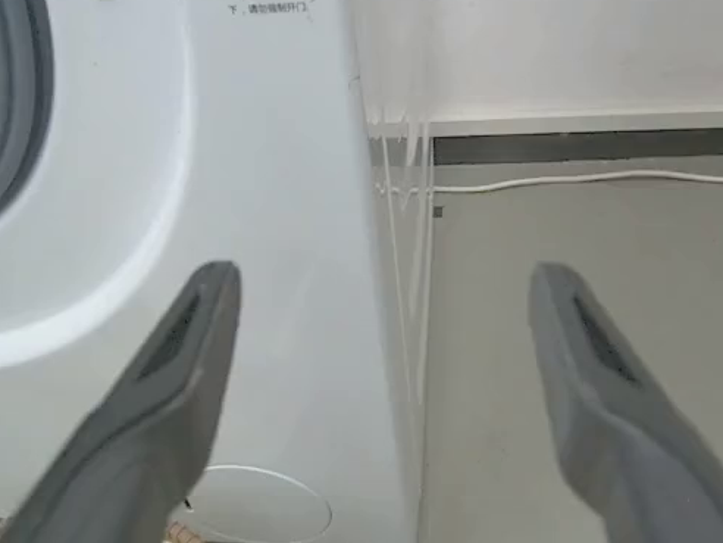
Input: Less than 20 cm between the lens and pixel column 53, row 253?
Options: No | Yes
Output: No
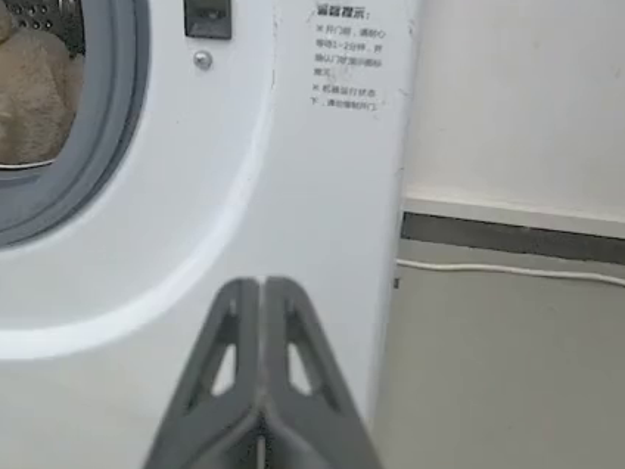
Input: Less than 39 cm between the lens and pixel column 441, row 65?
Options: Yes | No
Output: No
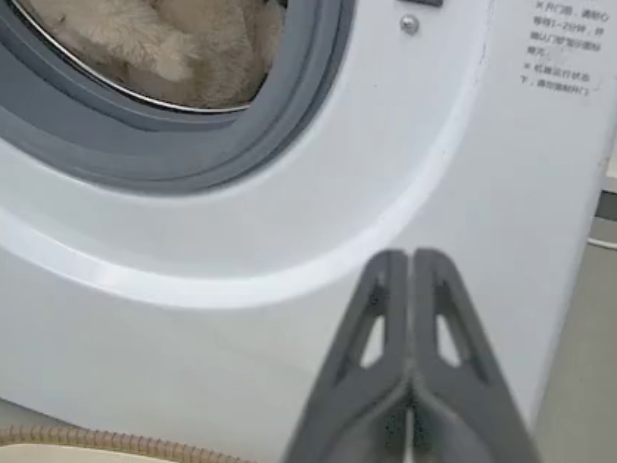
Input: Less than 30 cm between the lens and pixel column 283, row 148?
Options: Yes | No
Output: No
